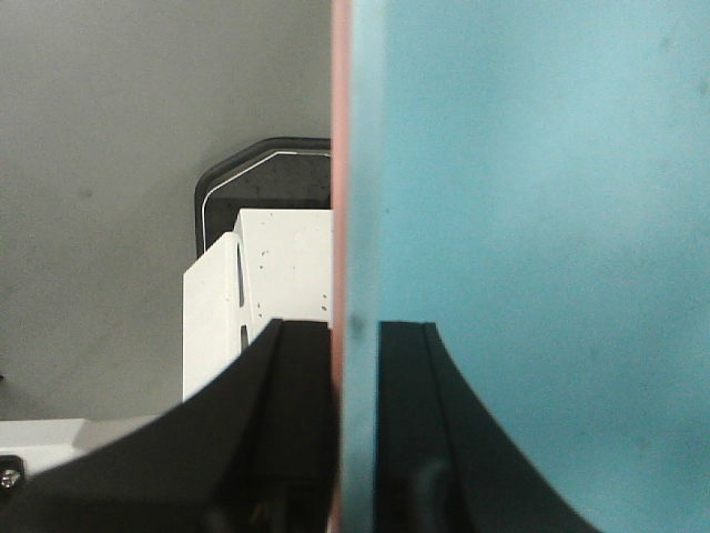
Is the distance from the camera to the blue box at column 534, row 221 smaller than the distance from the camera to the spot at column 338, row 444?
Options: Yes | No
-> No
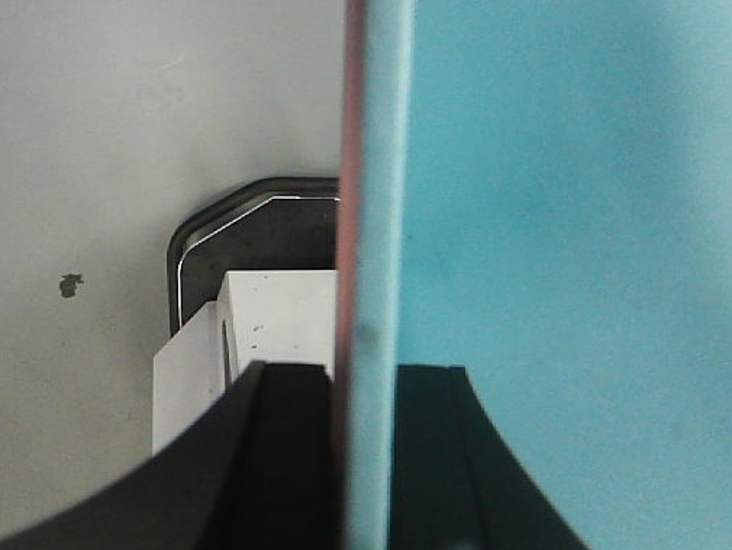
Is the distance from the camera to the spot at column 429, row 450 smaller than the distance from the camera to the blue tub at column 593, row 161?
Options: Yes | No
-> Yes
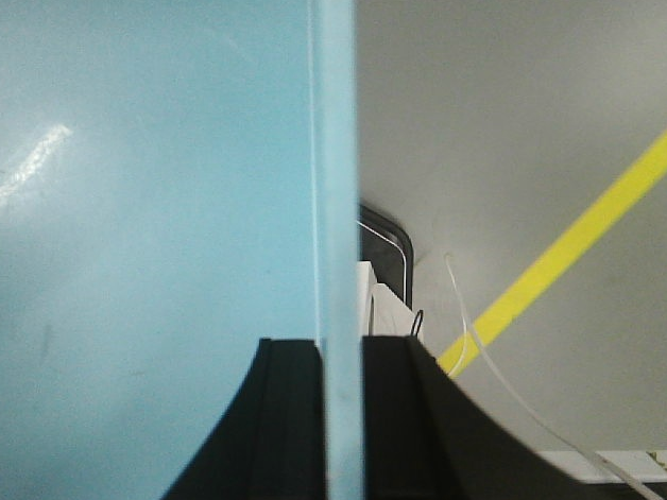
Is the distance from the camera to the spot at column 173, row 349 smaller than the distance from the camera to the spot at column 349, row 150?
Options: No | Yes
-> No
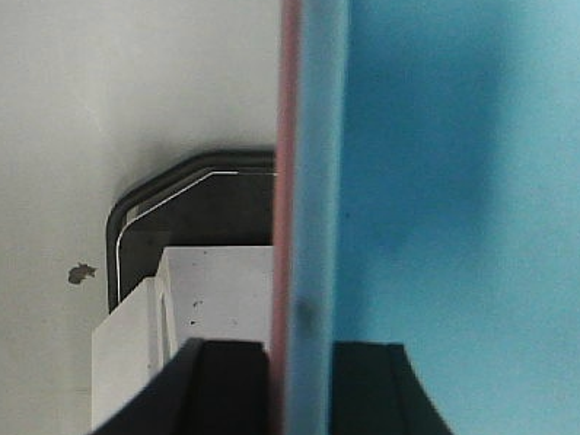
Is the distance from the camera to the thin pink wall at column 284, row 140 smaller than the distance from the camera to the blue wall at column 531, row 210?
Options: No | Yes
-> Yes
